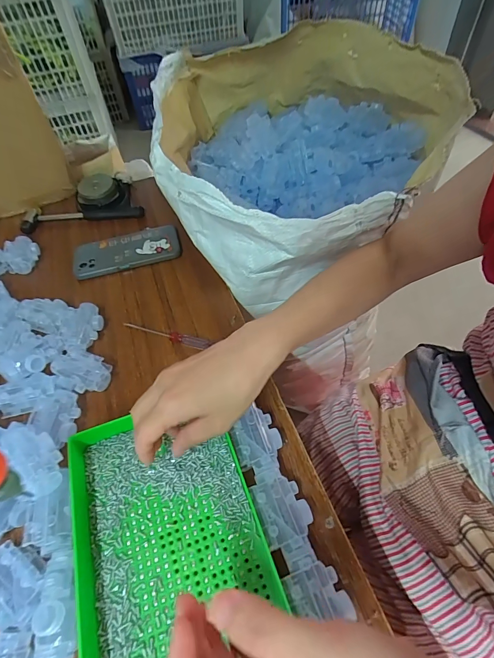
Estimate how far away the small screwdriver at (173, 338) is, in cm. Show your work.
Edge pixels: (125, 323), (208, 347)
Physical size across the line of sight ≈ 11.2 cm
Apparent size = sqrt((208 - 125)^2 + (347 - 323)^2) = 86 px
Focal length ≈ 340 px
Depth = focal length * physical size / apparent size = 340 * 11.2 / 86 = 44.3 cm
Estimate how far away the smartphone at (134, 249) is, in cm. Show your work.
Edge pixels: (72, 265), (179, 239)
Physical size across the line of sight ≈ 17.5 cm
Apparent size = sqrt((179 - 72)^2 + (265 - 239)^2) = 110 px
Depth = focal length * physical size / apparent size = 340 * 17.5 / 110 = 54.1 cm
